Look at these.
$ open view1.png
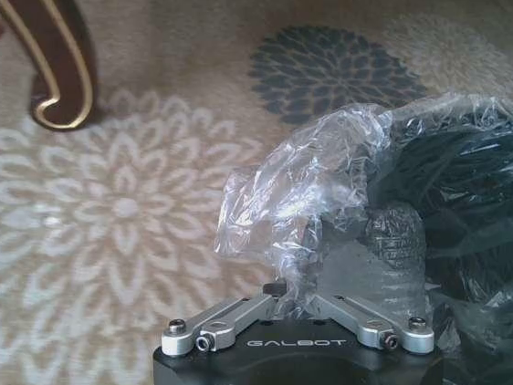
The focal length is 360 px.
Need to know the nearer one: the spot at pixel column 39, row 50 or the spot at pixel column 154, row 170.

The spot at pixel column 39, row 50

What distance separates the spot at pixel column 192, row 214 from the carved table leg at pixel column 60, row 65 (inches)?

Around 9.7 inches

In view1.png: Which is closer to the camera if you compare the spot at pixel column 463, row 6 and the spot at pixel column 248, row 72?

The spot at pixel column 248, row 72

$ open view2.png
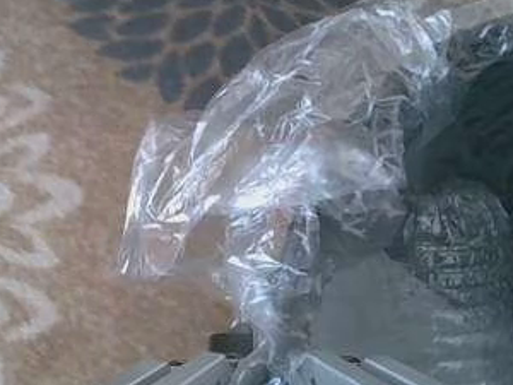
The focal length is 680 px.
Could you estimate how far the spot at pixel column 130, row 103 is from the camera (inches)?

Around 22.5 inches

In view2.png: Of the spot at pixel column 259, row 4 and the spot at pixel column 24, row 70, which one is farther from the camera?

The spot at pixel column 259, row 4

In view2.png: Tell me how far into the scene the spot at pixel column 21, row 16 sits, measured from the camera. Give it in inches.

Around 23.4 inches

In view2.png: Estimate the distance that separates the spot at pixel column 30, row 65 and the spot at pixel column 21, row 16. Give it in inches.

Around 2.4 inches

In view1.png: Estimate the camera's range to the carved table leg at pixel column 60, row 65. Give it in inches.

Around 17.7 inches

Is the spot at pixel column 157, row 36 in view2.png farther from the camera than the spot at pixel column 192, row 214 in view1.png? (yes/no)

Yes

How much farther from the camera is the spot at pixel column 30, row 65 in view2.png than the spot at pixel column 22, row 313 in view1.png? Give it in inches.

6.8 inches

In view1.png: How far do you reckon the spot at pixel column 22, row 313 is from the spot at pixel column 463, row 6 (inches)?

Around 48.1 inches

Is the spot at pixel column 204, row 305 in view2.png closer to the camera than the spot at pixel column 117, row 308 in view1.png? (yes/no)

No

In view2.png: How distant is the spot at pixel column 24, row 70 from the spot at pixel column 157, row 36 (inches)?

Around 5.0 inches

